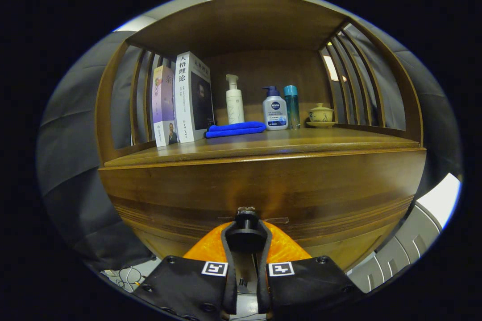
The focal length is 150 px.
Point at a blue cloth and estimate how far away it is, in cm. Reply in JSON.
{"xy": [249, 127], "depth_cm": 31.3}
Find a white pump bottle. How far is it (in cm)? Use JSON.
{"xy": [235, 115], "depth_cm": 35.2}
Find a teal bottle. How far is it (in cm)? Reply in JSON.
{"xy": [291, 94], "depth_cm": 32.2}
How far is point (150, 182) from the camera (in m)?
0.15
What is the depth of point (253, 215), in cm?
13.8
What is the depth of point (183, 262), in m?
0.06
